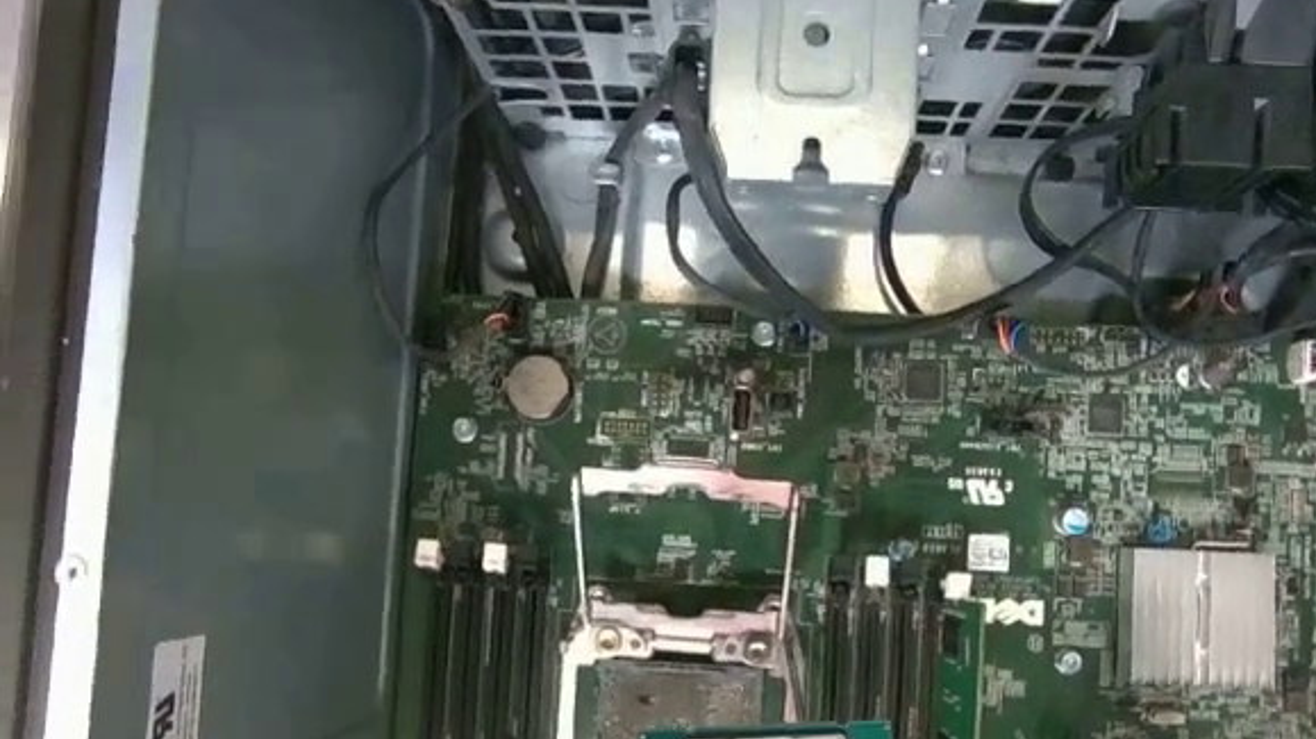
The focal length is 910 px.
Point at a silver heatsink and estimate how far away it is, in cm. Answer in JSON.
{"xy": [1198, 608], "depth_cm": 27.1}
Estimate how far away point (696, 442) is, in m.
0.289
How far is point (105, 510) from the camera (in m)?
0.140
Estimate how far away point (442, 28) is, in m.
0.291
